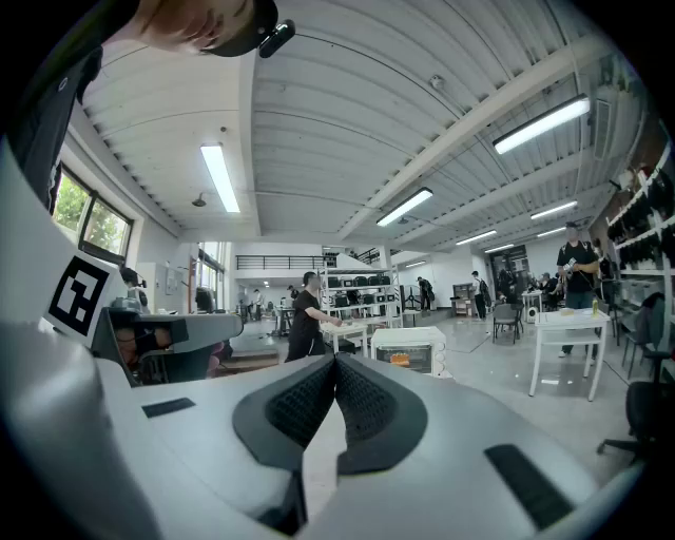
[request] Depth reading at the toaster oven @ (410,349)?
a: 1.45 metres
b: 0.45 metres
c: 0.81 metres
d: 0.25 metres
[reply] c: 0.81 metres
[request] Estimate depth: the spot at (336,209).
a: 2.94 metres
b: 1.50 metres
[reply] a: 2.94 metres
[request] Need the closer of the spot at (302,184) and the spot at (333,263) to the camera.
a: the spot at (333,263)
b: the spot at (302,184)
[reply] b: the spot at (302,184)
[request] please estimate depth for the spot at (287,192)
a: 1.37 metres
b: 2.27 metres
c: 0.83 metres
[reply] b: 2.27 metres
[request] Does the spot at (467,157) sit beyond the 0.74 metres mark from the camera?
a: No
b: Yes
[reply] b: Yes
[request] how far away is the spot at (302,184) from the spot at (336,209)
a: 0.97 metres
b: 1.97 metres
[reply] a: 0.97 metres
